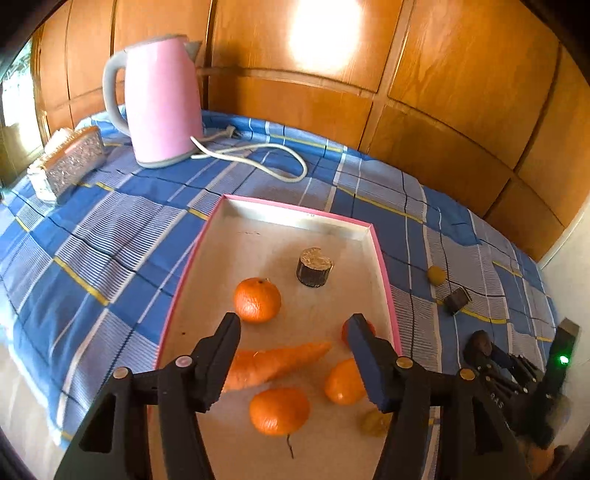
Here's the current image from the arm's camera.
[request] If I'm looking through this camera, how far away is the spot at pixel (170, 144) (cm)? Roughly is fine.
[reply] about 31 cm
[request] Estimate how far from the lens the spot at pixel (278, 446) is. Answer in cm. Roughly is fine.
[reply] about 13 cm
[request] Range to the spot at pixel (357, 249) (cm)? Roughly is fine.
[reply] about 27 cm
